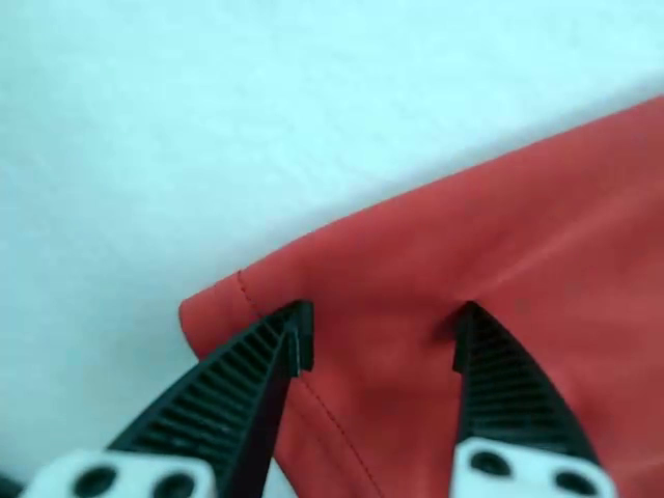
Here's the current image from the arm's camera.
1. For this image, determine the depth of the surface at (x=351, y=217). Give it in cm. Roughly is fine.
I'd estimate 12 cm.
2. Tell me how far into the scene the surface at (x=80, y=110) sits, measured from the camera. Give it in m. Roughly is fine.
Its depth is about 0.11 m.
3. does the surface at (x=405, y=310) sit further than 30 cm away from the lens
no
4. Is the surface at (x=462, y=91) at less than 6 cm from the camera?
no
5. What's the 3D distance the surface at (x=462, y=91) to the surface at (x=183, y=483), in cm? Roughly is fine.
Around 10 cm, point to point.
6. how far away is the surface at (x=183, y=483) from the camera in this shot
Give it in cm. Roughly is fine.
It's 7 cm away.
